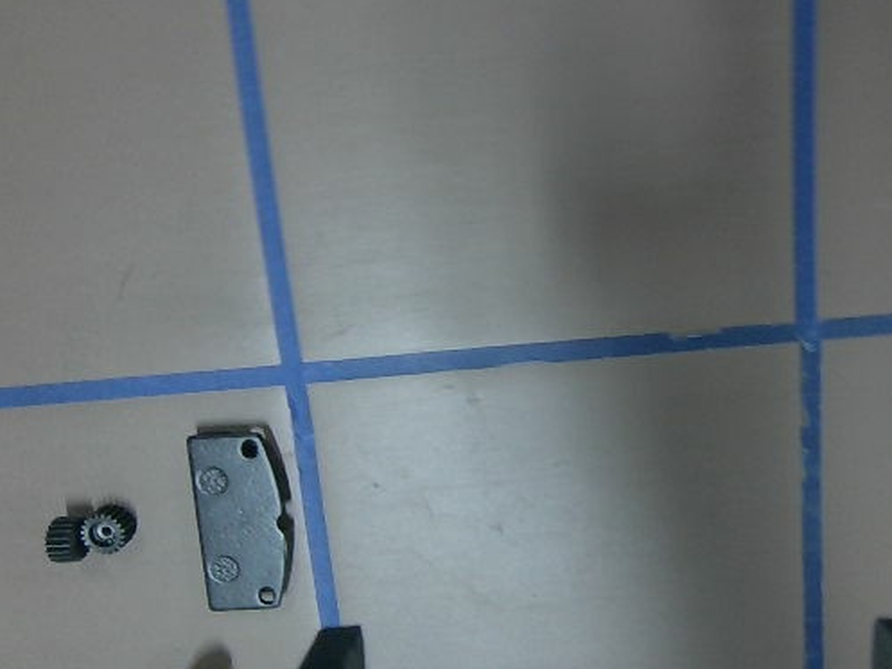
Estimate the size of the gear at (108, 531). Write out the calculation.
Actual size ≈ 2.2 cm
Opposite edges: (98, 509), (118, 550)
Size in pixels = √((118 − 98)² + (550 − 509)²) = 46 px
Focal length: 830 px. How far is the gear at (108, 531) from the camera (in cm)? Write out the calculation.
Distance from the camera = focal length × actual size / size in pixels = 830 × 2.2 / 46 = 39.7 cm
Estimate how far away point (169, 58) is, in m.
0.361
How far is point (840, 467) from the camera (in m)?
0.402
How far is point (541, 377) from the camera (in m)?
0.392
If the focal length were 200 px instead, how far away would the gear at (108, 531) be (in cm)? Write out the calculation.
Distance from the camera = focal length × actual size / size in pixels = 200 × 2.2 / 46 = 9.6 cm
